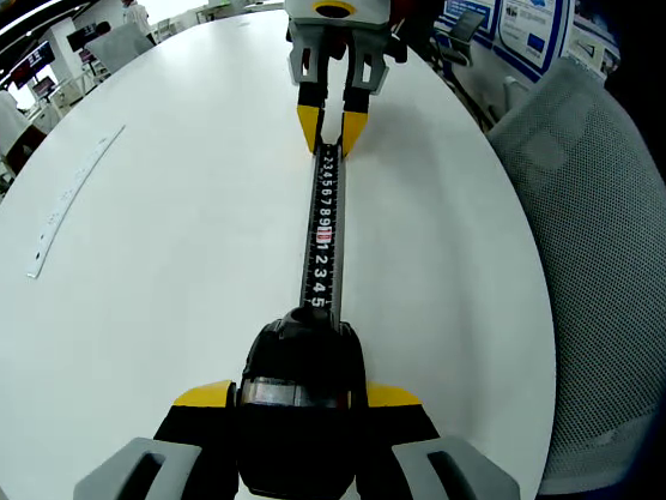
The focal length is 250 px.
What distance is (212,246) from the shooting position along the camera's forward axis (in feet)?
0.61

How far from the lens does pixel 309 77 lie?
0.19 metres

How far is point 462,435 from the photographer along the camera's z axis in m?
0.12

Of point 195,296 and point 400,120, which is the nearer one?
point 195,296

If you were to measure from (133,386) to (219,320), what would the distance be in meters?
0.09

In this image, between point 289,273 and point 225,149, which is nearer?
point 289,273

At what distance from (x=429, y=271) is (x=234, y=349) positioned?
0.15 metres

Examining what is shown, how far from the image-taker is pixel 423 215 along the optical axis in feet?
0.68

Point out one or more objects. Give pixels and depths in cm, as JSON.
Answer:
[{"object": "blade", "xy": [322, 227], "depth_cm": 18.7}, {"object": "black tape measure case", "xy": [300, 407], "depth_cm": 7.1}]

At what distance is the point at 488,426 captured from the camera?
124 millimetres

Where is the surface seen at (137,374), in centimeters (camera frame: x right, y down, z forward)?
(-14.5, 9.4, 13.1)

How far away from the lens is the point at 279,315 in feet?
0.53

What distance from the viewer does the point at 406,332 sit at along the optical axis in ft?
0.52

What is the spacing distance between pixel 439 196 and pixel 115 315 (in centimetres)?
30.8

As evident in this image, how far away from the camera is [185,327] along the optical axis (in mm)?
153

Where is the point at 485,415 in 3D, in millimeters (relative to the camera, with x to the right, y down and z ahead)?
(113, 115, 129)

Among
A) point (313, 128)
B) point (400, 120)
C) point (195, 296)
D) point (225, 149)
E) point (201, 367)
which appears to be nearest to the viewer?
point (201, 367)

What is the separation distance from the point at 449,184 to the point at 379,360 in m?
0.18
